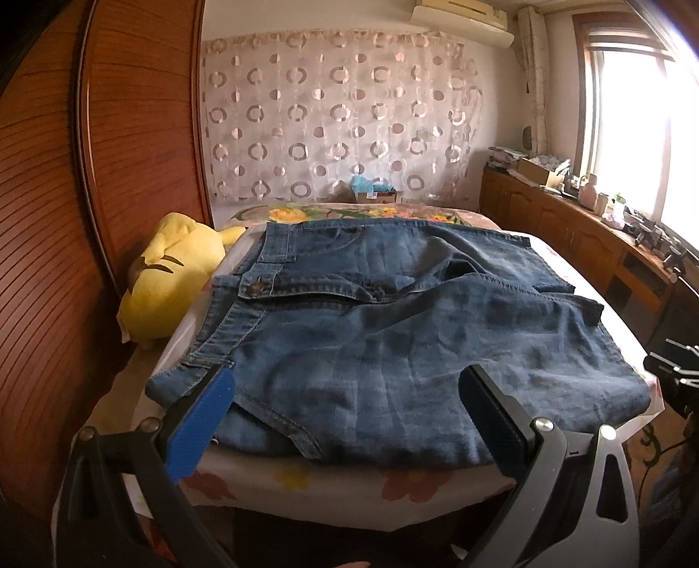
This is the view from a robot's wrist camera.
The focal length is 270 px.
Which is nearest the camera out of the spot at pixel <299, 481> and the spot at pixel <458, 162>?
the spot at pixel <299, 481>
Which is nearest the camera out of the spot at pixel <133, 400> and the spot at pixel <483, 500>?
the spot at pixel <483, 500>
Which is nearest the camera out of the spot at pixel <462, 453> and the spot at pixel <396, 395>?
the spot at pixel <462, 453>
